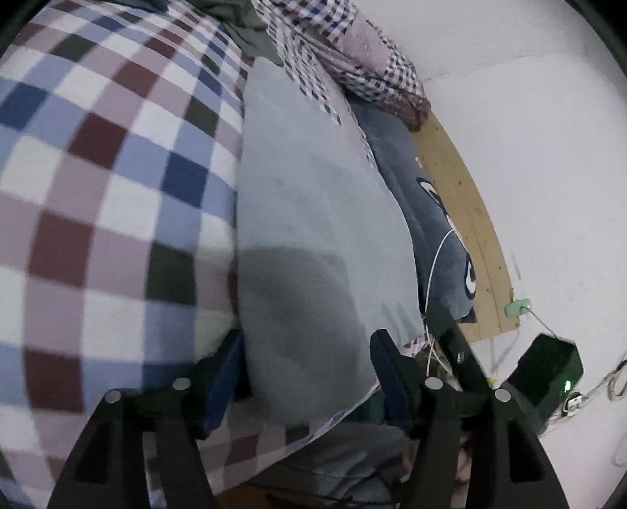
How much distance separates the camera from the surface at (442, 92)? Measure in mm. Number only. 1146
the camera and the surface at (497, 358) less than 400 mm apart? No.
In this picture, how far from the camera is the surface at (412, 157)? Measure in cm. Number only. 89.0
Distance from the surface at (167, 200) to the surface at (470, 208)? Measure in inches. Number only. 44.9
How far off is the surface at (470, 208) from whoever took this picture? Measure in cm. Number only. 92.9
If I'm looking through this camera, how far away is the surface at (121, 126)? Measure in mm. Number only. 76
